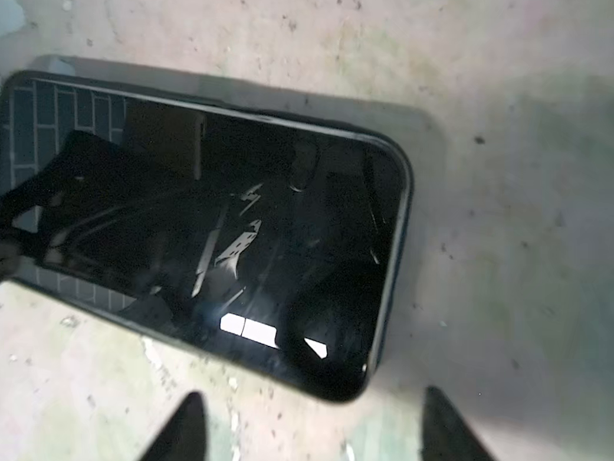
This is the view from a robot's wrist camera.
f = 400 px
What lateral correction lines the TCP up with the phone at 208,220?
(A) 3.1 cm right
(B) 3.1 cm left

B

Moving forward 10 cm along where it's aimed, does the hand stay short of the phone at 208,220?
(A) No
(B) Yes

A

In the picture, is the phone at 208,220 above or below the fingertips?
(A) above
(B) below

A

